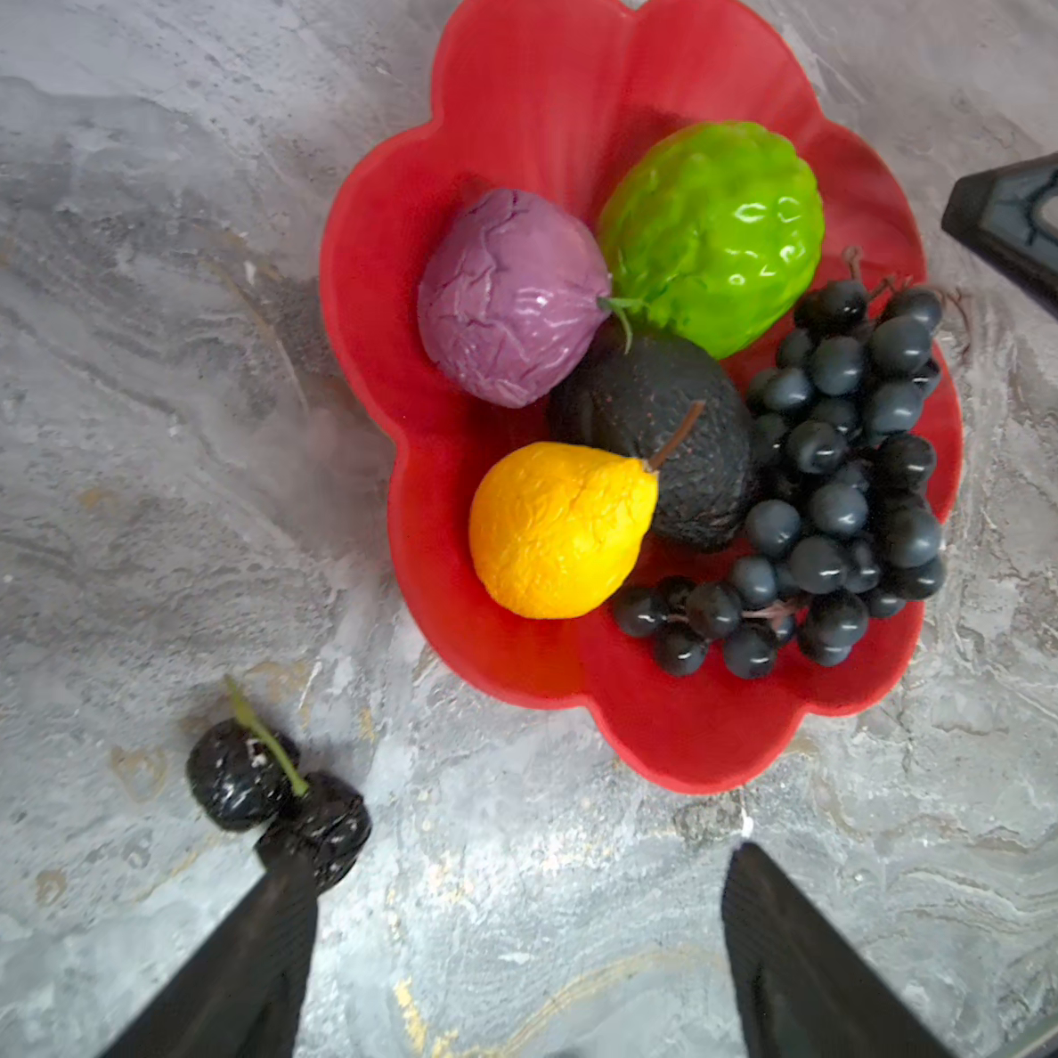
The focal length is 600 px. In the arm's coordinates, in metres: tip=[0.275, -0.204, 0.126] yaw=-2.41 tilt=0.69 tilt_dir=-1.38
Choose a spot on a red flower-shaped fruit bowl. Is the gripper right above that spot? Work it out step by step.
Red flower-shaped fruit bowl: pixel (567, 80)
Going straight down, the gripper lands at: (375, 743)
Offset right in the picture: about 0.052 m
Offset up in the picture: about 0.206 m
Picture right, in the arm's axes = (cos(yaw), sin(yaw)) = (cos(-2.41), sin(-2.41)) = (-0.744, -0.668)
Picture up, in the arm's axes = (-sin(yaw), cos(yaw)) = (0.668, -0.744)
Move = offset right * picture right + offset up * picture up = 0.052 * (-0.744, -0.668) + 0.206 * (0.668, -0.744) = (0.099, -0.188) m
Target = tip + move = (0.275, -0.204) + (0.099, -0.188) = (0.374, -0.392) m
Length of the move = sqrt(0.099^2 + (-0.188)^2) = 0.212 m
Lined up (within 0.02 m)? 0.212 >= 0.02, so no
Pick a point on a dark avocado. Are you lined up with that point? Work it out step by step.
Dark avocado: pixel (621, 402)
Going straight down, the gripper lands at: (375, 743)
Offset right in the picture: about 0.065 m
Offset up in the picture: about 0.100 m
Picture right, in the arm's axes = (cos(yaw), sin(yaw)) = (cos(-2.41), sin(-2.41)) = (-0.744, -0.668)
Picture up, in the arm's axes = (-sin(yaw), cos(yaw)) = (0.668, -0.744)
Move = offset right * picture right + offset up * picture up = 0.065 * (-0.744, -0.668) + 0.100 * (0.668, -0.744) = (0.018, -0.118) m
Target = tip + move = (0.275, -0.204) + (0.018, -0.118) = (0.293, -0.322) m
Length of the move = sqrt(0.018^2 + (-0.118)^2) = 0.119 m
Lined up (within 0.02 m)? 0.119 >= 0.02, so no
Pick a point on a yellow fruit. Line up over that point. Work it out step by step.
Yellow fruit: pixel (562, 510)
Going straight down, the gripper lands at: (375, 743)
Offset right in the picture: about 0.040 m
Offset up in the picture: about 0.066 m
Picture right, in the arm's axes = (cos(yaw), sin(yaw)) = (cos(-2.41), sin(-2.41)) = (-0.744, -0.668)
Picture up, in the arm's axes = (-sin(yaw), cos(yaw)) = (0.668, -0.744)
Move = offset right * picture right + offset up * picture up = 0.040 * (-0.744, -0.668) + 0.066 * (0.668, -0.744) = (0.014, -0.076) m
Target = tip + move = (0.275, -0.204) + (0.014, -0.076) = (0.289, -0.280) m
Length of the move = sqrt(0.014^2 + (-0.076)^2) = 0.077 m
Lined up before the move (within 0.02 m)? 0.077 >= 0.02, so no
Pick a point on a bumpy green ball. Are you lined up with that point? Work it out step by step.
Bumpy green ball: pixel (710, 231)
Going straight down, the gripper lands at: (375, 743)
Offset right in the picture: about 0.090 m
Offset up in the picture: about 0.151 m
Picture right, in the arm's axes = (cos(yaw), sin(yaw)) = (cos(-2.41), sin(-2.41)) = (-0.744, -0.668)
Picture up, in the arm's axes = (-sin(yaw), cos(yaw)) = (0.668, -0.744)
Move = offset right * picture right + offset up * picture up = 0.090 * (-0.744, -0.668) + 0.151 * (0.668, -0.744) = (0.034, -0.172) m
Target = tip + move = (0.275, -0.204) + (0.034, -0.172) = (0.309, -0.376) m
Length of the move = sqrt(0.034^2 + (-0.172)^2) = 0.175 m
Lined up (within 0.02 m)? 0.175 >= 0.02, so no
